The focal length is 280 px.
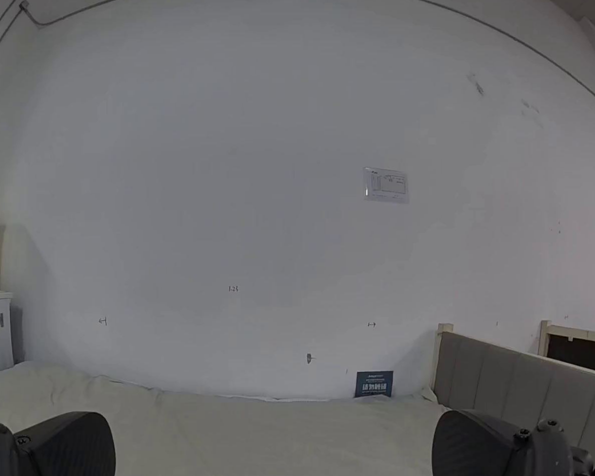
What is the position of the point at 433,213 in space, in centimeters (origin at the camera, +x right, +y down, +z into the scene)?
(66.9, -13.3, 130.4)

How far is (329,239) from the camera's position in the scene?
4.067 feet

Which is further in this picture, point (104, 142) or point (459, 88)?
point (459, 88)

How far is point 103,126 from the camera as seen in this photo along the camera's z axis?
1.258 meters

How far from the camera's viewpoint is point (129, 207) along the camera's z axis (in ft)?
3.929

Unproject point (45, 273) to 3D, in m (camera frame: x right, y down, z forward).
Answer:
(-1.338, 0.141, 1.107)

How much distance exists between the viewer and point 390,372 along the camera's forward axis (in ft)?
3.795

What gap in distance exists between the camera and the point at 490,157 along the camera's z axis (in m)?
1.400

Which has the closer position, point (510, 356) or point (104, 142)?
point (510, 356)

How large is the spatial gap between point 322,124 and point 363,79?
40.7 centimetres

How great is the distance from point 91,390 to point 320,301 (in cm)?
103.9

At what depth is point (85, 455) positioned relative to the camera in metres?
0.050

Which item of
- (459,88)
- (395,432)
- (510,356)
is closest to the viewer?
(510,356)

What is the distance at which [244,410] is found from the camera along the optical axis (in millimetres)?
908

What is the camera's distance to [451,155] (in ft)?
4.496

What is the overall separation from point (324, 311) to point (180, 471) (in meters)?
0.842

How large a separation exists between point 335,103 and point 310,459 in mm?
1496

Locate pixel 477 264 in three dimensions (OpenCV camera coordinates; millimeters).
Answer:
(932, 107, 1282)

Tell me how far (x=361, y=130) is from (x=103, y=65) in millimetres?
1637

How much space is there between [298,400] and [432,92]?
1780 mm

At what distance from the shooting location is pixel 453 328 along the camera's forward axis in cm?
112.6

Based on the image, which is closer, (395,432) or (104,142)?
(395,432)

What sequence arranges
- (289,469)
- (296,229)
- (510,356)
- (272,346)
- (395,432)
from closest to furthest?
(289,469) → (510,356) → (395,432) → (272,346) → (296,229)
